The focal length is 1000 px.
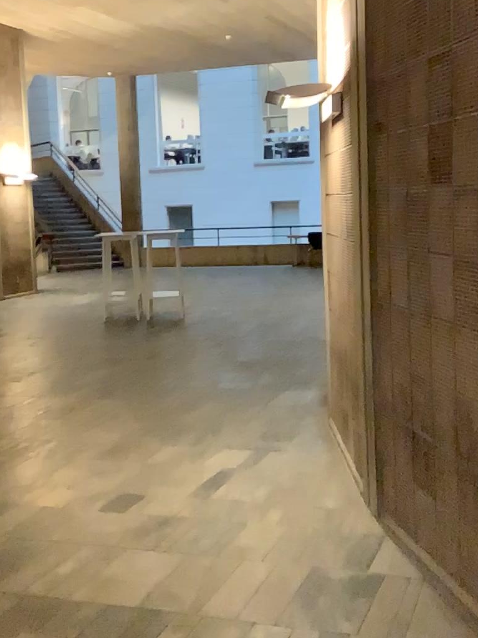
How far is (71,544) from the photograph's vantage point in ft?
14.8

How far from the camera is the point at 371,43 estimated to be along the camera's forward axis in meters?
4.47

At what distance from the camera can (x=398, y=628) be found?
11.9 ft

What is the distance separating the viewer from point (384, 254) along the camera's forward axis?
4520 millimetres

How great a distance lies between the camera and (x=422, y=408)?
410cm

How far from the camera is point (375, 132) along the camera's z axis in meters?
4.52

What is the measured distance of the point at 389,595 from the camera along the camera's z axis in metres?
3.91
